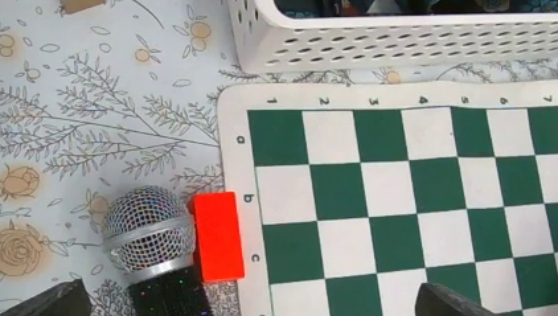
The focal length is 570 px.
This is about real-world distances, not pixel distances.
Q: Pixel (172, 201) is how far from pixel (239, 53)?
A: about 4.7 in
Q: Along the viewing direction, how far away is pixel (239, 53)?
A: about 14.5 in
Q: What's the distance to pixel (201, 94) from the camera position?
A: about 14.3 in
Q: Depth ordering question: pixel (172, 201) in front of pixel (230, 177) relative to the camera?
A: yep
Q: What is the direct line distance between pixel (201, 94) and pixel (117, 314)?
A: about 5.7 in
